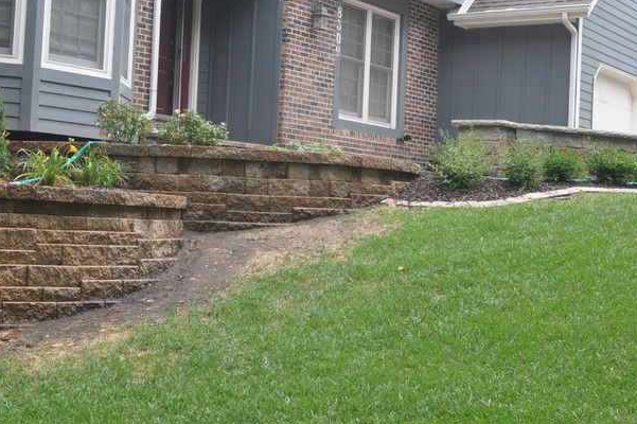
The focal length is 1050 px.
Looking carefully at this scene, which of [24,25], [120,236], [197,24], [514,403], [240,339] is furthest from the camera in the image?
[197,24]

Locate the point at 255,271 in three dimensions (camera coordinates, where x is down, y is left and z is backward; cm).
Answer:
(47, 49, -829)

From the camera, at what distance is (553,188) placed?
11060mm

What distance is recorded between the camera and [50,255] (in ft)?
25.4

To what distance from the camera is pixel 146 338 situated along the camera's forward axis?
275 inches

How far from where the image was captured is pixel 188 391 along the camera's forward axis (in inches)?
238

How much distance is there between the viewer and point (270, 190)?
32.2 feet

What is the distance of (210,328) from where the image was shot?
280 inches

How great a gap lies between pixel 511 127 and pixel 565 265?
426 centimetres

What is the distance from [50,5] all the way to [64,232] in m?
3.65

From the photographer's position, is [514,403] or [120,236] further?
[120,236]

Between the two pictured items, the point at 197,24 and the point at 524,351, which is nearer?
the point at 524,351

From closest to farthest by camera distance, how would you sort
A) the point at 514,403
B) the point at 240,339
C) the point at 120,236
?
the point at 514,403
the point at 240,339
the point at 120,236

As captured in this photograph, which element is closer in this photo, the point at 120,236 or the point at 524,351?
the point at 524,351

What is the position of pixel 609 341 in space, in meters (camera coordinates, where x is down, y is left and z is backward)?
(0.77, -1.73, -6.36)

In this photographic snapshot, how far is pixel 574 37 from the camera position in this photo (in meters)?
16.4

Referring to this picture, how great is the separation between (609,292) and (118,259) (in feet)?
12.0

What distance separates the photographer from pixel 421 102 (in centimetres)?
1705

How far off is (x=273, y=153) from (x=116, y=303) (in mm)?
2529

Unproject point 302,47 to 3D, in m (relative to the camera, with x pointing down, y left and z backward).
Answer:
(-2.24, 0.22, -14.27)

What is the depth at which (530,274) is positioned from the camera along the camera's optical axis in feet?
25.1

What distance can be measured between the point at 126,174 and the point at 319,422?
479 centimetres

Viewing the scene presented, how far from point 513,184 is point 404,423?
6.00m
